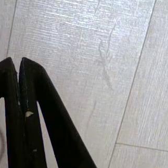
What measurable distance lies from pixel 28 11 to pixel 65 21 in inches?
2.19

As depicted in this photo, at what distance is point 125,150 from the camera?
0.583 meters

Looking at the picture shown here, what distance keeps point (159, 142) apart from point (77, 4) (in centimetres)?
26.2

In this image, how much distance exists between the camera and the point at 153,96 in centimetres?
56.5

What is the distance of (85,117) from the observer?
21.67 inches

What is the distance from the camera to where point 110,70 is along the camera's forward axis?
536mm

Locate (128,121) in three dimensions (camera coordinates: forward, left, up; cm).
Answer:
(56.9, -6.5, -6.0)

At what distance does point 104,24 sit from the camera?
51.2 centimetres

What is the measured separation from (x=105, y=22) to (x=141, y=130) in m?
0.185

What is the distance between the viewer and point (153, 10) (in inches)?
20.60

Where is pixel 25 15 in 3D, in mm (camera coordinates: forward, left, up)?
(481, 84, 99)

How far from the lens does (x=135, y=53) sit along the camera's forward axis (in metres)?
0.537

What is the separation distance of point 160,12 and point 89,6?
10.2cm

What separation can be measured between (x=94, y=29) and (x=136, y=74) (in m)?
0.096

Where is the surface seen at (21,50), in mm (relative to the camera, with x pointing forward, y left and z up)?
(495, 93, 50)

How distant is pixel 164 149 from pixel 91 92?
15.8 centimetres

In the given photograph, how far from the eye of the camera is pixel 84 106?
544mm

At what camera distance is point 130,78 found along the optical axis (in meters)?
0.547
